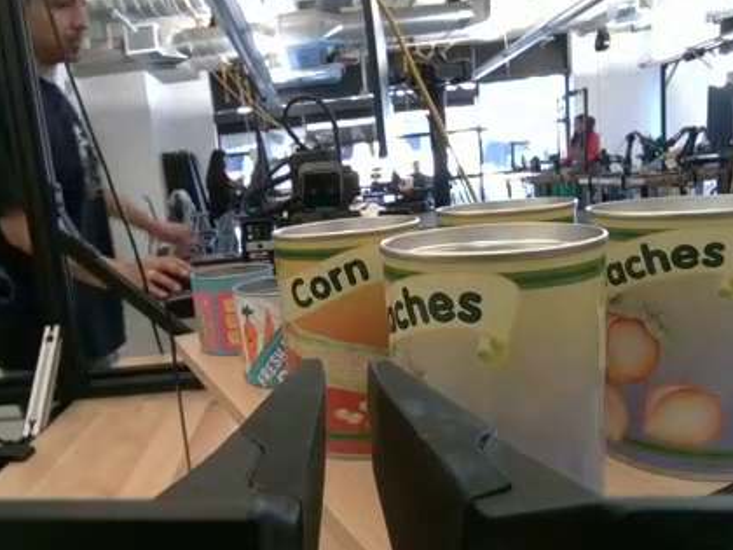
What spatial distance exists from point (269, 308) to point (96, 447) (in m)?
0.400

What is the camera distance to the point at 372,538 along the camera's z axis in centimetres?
20.2

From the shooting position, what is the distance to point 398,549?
0.283 feet

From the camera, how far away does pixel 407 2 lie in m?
5.134

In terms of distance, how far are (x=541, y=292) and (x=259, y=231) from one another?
1.541 feet

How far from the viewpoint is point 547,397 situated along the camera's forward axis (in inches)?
6.73

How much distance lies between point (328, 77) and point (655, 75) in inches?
116.14

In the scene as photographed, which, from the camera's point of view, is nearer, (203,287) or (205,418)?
(203,287)

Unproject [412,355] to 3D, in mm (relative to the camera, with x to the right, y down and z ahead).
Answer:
(14, 25, 180)

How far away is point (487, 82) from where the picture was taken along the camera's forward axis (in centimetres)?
545.1

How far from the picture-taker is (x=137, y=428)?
64.3 centimetres

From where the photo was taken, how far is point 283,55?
515.4 cm

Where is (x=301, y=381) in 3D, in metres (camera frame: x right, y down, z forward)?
(-0.011, 0.018, 0.094)

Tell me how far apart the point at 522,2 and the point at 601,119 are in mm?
1279

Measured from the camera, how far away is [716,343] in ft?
0.717

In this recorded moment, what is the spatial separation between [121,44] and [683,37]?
4.952 meters

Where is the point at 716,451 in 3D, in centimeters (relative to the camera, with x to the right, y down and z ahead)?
(12.9, 6.6, 22.4)

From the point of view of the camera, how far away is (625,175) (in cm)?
480.1

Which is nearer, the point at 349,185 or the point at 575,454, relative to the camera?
the point at 575,454

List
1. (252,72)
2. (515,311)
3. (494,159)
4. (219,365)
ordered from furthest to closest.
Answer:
(494,159) → (252,72) → (219,365) → (515,311)

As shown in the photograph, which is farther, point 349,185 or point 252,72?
point 252,72

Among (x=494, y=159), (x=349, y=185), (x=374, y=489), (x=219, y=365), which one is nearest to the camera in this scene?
(x=374, y=489)

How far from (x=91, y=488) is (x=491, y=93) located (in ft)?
17.947
